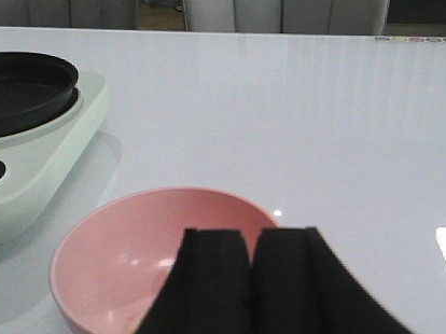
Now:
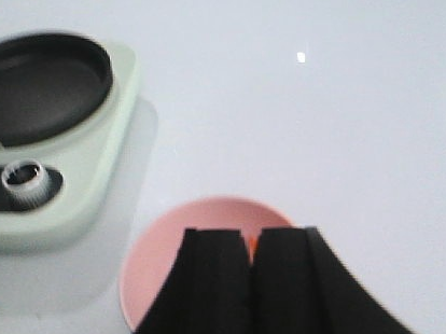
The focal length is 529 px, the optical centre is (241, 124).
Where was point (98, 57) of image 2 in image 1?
[65, 75]
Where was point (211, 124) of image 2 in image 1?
[183, 155]
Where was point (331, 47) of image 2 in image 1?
[310, 101]
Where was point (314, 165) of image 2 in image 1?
[294, 193]
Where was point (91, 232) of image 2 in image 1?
[30, 245]
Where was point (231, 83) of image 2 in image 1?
[206, 124]
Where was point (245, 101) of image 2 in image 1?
[220, 138]
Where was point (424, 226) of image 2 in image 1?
[422, 251]
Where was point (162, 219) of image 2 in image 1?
[119, 206]
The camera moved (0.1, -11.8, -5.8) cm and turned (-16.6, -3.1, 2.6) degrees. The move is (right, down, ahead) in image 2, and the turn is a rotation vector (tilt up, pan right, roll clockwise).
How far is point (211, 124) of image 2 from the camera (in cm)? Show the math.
Same point in image 1: (183, 155)
Lens distortion: small
Without the rotation = (183, 155) rotated by (16.6, 3.1, -2.6) degrees = (209, 2)
Parallax in y = 2 - 124 = -122 px
Pixels from centre = 2 - 124 = -122 px
Depth = (focal length · move down - pixels from centre · move ahead) / parallax = (529 · (-11.8) - (-122) · (-5.8)) / (-122) = (-6242.2 - 707.6) / (-122) = -6949.8 / (-122) = 57.0 cm
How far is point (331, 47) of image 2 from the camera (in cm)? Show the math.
Same point in image 1: (310, 101)
Lens distortion: small
Without the rotation = (310, 101) rotated by (16.6, 3.1, -2.6) degrees = (340, -64)
Parallax in y = -64 - 47 = -111 px
Pixels from centre = -64 - 124 = -188 px
Depth = (focal length · move down - pixels from centre · move ahead) / parallax = (529 · (-11.8) - (-188) · (-5.8)) / (-111) = (-6242.2 - 1090.4) / (-111) = -7332.6 / (-111) = 66.1 cm
